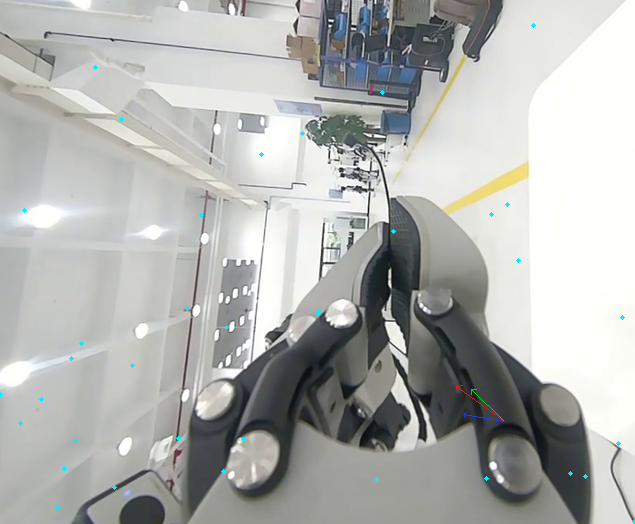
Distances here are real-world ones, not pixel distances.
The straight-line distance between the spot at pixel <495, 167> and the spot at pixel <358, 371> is 2.534 meters.
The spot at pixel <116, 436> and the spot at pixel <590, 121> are 7.516 meters apart.
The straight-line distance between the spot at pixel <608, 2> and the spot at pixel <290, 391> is 1.949 meters.
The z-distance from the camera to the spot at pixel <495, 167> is 2.178 meters.
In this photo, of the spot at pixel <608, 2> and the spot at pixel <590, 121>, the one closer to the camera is the spot at pixel <590, 121>.
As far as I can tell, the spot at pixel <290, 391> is 0.075 meters from the camera.
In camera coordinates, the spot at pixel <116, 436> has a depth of 6.501 meters.
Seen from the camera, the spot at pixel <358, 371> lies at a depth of 0.094 meters.
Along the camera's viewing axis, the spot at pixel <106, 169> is 5.919 meters out.
